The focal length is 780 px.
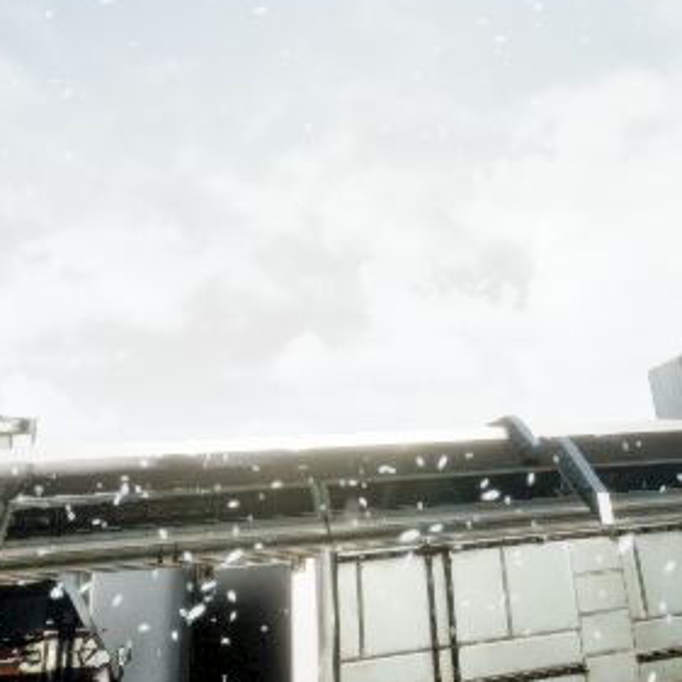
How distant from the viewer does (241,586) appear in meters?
9.38

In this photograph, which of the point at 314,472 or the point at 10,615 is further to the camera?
the point at 10,615

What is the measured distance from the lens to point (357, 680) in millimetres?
9208

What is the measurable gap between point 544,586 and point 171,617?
428 cm

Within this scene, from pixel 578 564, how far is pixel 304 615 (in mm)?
3381

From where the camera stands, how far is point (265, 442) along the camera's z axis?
1283 cm

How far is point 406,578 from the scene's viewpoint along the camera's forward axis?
9559 mm

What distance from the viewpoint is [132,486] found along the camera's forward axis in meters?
11.5

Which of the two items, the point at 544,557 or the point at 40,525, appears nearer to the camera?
the point at 544,557

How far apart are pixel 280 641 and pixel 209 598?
90cm

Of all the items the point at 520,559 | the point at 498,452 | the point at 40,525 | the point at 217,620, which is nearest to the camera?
the point at 217,620

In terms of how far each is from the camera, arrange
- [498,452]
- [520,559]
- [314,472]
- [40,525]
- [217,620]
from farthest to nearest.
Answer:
[40,525], [498,452], [314,472], [520,559], [217,620]

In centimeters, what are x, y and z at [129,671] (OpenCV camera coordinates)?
(-189, 304, 848)

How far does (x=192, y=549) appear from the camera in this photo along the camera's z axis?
968 cm

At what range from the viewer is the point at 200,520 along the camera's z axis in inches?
604

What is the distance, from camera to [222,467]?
39.6 ft

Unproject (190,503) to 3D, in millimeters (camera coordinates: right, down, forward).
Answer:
(-2415, 2661, 14625)

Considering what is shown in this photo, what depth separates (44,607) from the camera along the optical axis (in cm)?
1665

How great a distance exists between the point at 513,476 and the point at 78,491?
6143mm

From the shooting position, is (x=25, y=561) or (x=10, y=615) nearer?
(x=25, y=561)

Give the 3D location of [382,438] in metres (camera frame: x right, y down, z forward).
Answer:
(0.79, 1.51, 13.18)

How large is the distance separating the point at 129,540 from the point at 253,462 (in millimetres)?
2757

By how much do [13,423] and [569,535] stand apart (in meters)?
9.74
